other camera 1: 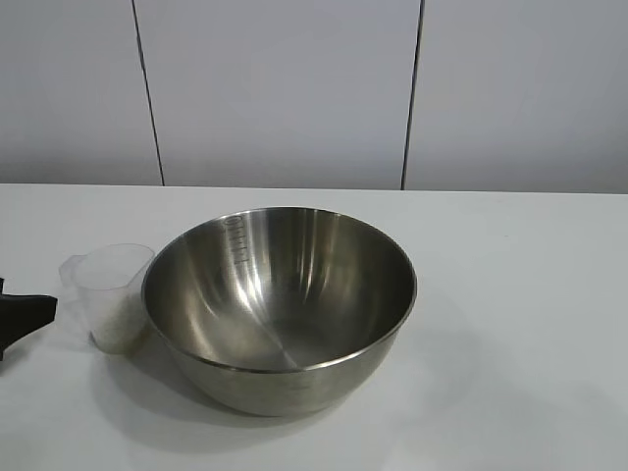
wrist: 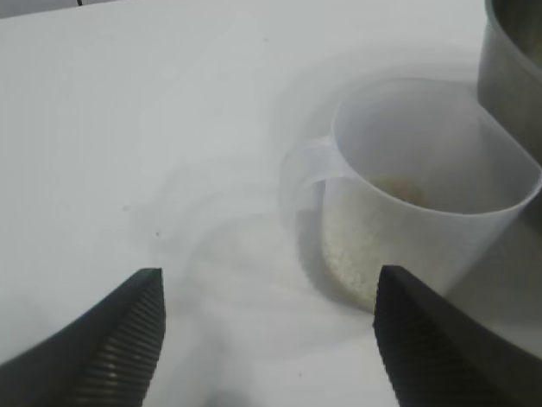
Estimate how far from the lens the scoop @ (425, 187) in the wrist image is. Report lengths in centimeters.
Approx. 25.4 centimetres
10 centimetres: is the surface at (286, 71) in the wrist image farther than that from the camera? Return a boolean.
True
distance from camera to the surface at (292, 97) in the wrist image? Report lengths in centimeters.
Approx. 30.5 centimetres
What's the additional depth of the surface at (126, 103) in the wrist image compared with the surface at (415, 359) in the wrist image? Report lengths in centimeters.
Approx. 19.8 centimetres
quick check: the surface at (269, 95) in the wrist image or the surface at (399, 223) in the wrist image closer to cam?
The surface at (399, 223) in the wrist image
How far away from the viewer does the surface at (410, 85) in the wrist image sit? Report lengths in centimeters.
Approx. 31.1 centimetres
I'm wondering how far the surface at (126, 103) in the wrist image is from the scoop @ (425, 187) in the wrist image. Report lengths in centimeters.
Approx. 19.6 centimetres
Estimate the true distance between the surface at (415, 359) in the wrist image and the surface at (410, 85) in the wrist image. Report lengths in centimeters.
Approx. 25.2 centimetres
